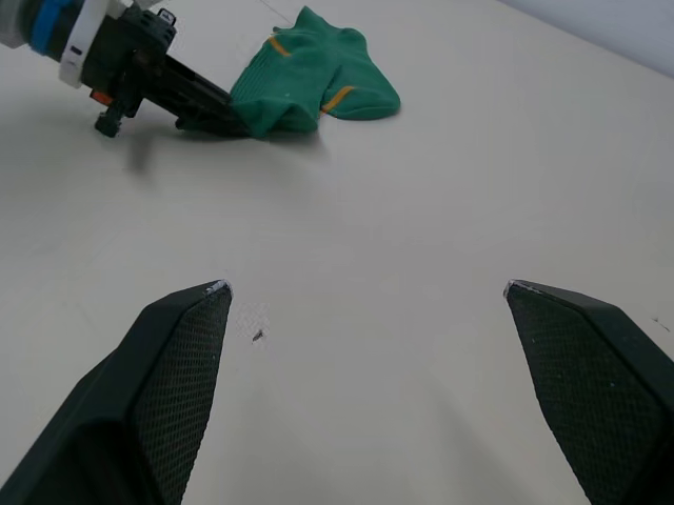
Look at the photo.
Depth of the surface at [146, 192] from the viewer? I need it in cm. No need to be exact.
26 cm
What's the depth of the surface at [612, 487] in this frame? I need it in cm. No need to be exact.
7 cm
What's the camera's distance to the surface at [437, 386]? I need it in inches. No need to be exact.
7 in
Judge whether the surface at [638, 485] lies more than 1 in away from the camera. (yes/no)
Yes
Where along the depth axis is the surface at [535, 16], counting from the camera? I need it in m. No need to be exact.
0.65 m
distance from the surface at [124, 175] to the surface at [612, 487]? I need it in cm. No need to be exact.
28 cm
